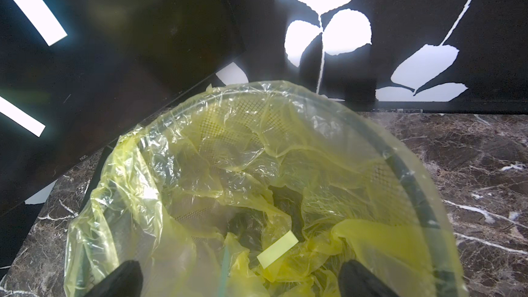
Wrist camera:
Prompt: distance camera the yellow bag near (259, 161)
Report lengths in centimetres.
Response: ~26.2cm

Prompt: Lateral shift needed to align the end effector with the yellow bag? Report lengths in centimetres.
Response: right by 2.6cm

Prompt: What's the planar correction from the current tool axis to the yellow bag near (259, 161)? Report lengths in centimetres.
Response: right by 2.6cm, down by 3.8cm

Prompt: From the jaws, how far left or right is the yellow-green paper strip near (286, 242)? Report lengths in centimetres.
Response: right by 7.4cm

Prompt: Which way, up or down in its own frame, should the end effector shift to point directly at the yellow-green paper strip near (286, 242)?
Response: down

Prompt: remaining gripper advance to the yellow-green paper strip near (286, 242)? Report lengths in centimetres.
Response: ~16.5cm

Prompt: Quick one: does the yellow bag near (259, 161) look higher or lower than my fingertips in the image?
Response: higher

